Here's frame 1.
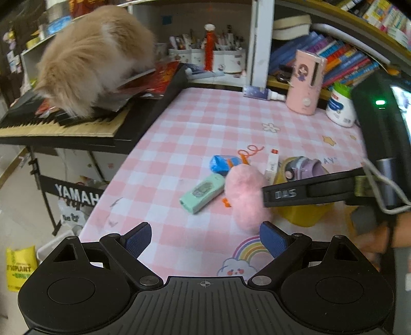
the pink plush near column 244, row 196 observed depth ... 20 cm.
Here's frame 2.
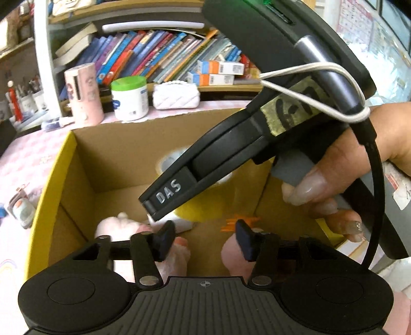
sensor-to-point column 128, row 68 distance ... 50 cm.
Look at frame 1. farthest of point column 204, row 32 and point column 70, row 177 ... Point column 70, row 177.
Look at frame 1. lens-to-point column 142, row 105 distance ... 39 cm.
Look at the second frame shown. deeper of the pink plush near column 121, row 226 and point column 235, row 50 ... Point column 235, row 50.
